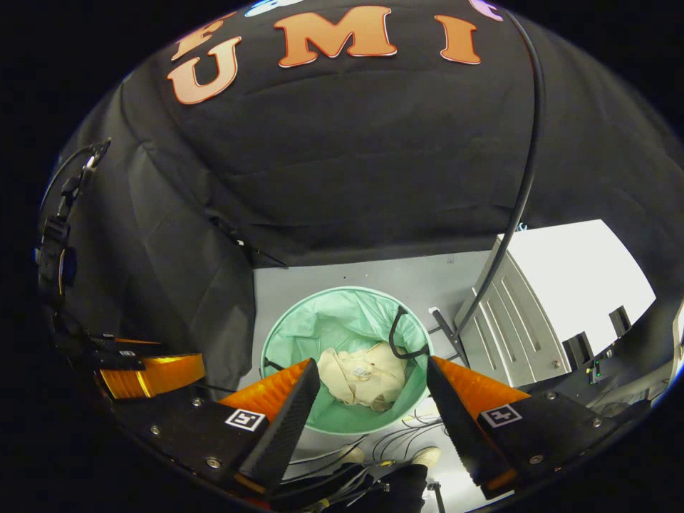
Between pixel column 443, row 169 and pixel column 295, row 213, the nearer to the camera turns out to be pixel column 443, row 169.
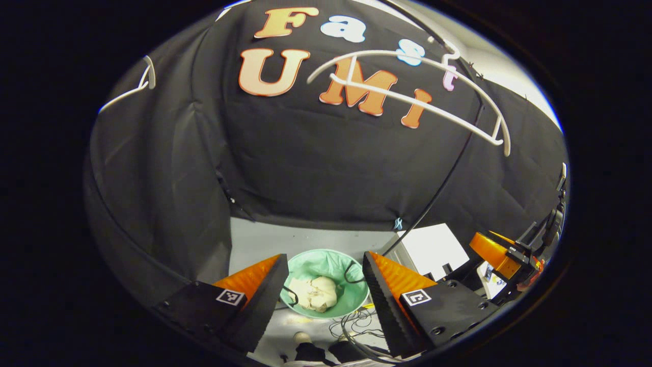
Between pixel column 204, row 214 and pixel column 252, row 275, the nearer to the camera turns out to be pixel column 252, row 275.
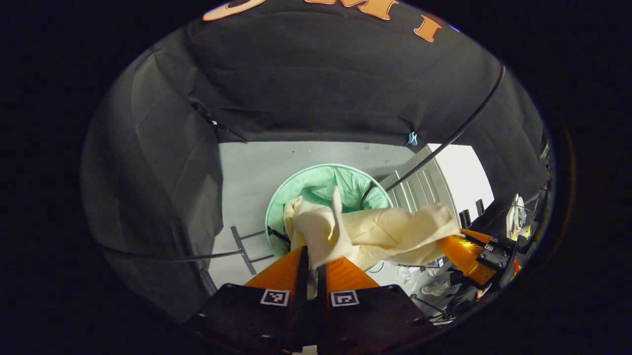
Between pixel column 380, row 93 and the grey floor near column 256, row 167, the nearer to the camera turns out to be pixel column 380, row 93.
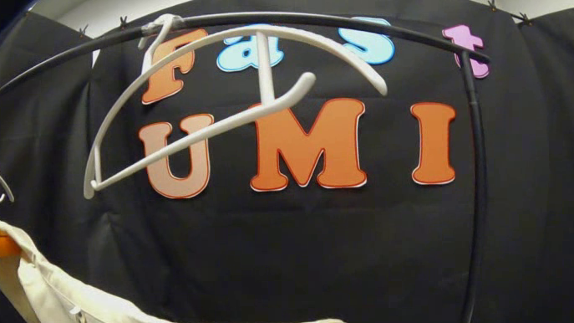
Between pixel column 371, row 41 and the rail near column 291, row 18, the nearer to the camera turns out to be the rail near column 291, row 18.
